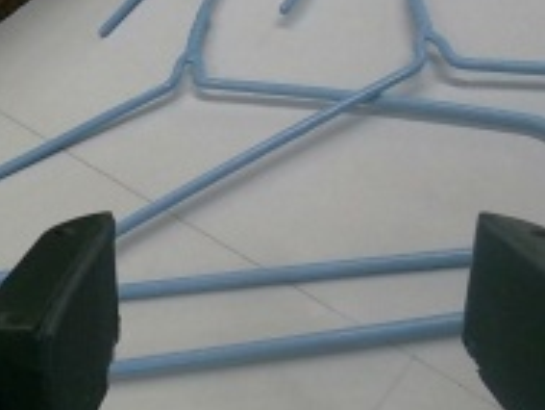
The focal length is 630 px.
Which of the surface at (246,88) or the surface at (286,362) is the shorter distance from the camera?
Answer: surface at (286,362)
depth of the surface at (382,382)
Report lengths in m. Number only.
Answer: 0.164
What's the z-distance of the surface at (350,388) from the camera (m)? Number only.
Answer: 0.165
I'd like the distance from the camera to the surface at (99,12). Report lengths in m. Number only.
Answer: 0.321
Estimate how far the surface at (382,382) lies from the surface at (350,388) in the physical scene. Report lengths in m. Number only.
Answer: 0.008
